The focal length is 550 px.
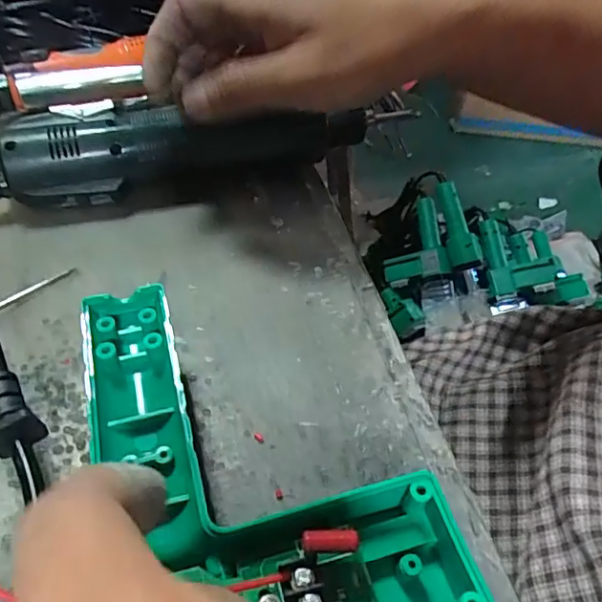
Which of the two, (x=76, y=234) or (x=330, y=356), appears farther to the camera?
(x=76, y=234)

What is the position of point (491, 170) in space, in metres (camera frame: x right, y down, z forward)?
(0.590, -0.404, 1.717)

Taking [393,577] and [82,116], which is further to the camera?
[82,116]

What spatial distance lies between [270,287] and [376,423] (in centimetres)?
9.0

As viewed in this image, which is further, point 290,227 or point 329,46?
point 290,227

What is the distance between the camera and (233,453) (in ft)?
0.692

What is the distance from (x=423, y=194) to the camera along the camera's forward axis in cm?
105.4

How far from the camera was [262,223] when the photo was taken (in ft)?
1.019

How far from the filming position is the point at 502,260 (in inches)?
39.20

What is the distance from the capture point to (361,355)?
242mm

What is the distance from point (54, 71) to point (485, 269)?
0.775 meters

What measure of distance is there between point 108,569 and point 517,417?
33.9cm

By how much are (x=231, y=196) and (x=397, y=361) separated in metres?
0.150

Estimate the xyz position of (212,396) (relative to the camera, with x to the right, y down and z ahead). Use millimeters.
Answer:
(-37, 39, 229)

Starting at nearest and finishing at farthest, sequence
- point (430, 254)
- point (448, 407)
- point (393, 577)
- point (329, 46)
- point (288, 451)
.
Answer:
point (393, 577) → point (288, 451) → point (329, 46) → point (448, 407) → point (430, 254)

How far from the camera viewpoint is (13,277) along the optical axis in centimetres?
27.4

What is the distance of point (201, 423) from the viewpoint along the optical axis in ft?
0.719

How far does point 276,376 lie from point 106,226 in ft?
0.465

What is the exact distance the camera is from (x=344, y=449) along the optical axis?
213mm

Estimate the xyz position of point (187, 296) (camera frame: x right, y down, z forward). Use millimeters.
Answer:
(-55, -2, 268)

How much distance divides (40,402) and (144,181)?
14.9 cm

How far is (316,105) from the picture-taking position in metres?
0.251

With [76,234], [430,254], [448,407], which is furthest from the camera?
[430,254]
